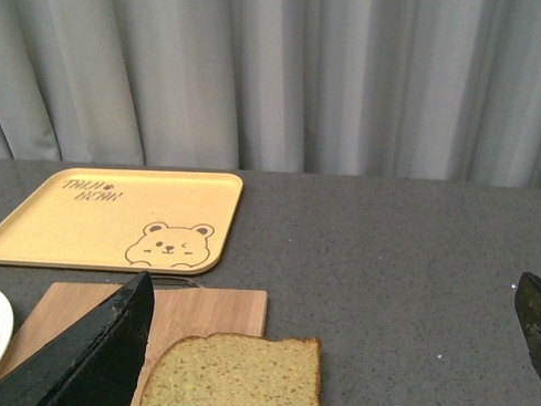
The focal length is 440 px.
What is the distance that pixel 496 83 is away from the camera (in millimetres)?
653

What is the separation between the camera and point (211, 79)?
66.0 cm

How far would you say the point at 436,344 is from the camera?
430 mm

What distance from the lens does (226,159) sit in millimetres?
740

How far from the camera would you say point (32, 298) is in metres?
0.503

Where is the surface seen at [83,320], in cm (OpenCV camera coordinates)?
(-3.4, 2.2, 8.3)

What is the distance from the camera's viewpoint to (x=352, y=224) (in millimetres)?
607

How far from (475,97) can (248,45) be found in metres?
0.356

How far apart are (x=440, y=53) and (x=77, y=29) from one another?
0.523m

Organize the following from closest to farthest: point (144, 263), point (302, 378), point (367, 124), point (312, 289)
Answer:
1. point (302, 378)
2. point (312, 289)
3. point (144, 263)
4. point (367, 124)

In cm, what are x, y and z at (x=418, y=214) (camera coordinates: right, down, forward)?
(21.2, 1.6, 62.1)

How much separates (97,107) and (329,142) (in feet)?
1.229

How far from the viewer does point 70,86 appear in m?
0.680

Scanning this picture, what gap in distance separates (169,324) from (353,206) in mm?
319

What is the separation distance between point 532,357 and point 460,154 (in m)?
0.669

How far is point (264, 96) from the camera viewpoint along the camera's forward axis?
67.8 centimetres

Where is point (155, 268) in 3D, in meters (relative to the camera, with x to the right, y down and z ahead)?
(-0.133, 0.075, 0.521)

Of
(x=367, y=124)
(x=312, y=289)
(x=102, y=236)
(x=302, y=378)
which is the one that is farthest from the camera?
(x=367, y=124)

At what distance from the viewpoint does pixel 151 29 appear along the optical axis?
0.635m

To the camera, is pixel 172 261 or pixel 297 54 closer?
pixel 172 261

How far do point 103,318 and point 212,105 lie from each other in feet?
2.058

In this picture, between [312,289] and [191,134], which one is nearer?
[312,289]

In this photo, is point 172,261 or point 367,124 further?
point 367,124
